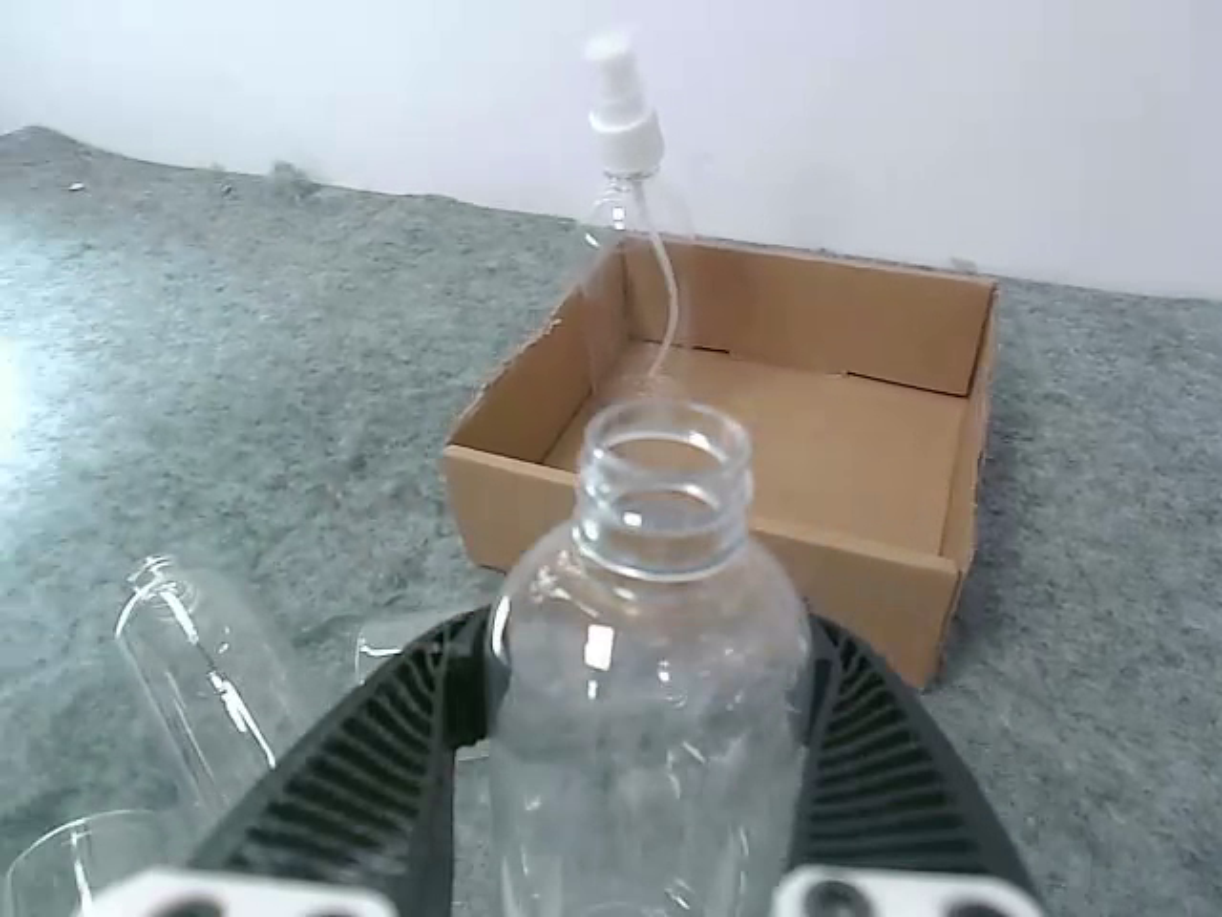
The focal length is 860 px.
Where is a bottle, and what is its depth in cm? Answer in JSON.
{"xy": [652, 660], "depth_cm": 11.1}
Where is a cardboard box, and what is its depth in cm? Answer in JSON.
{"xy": [850, 363], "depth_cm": 37.4}
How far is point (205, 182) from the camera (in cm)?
57.5
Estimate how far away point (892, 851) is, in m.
0.083
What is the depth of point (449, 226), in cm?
50.8
